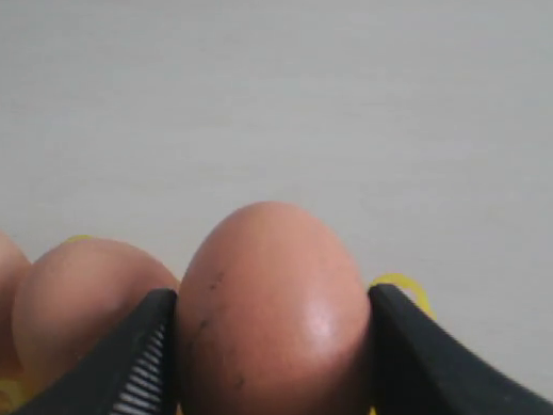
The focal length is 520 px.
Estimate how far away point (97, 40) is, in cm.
32.5
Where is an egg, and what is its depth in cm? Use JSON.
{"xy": [274, 360], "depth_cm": 8.6}
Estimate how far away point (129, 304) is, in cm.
12.6
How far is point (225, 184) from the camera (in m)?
0.240
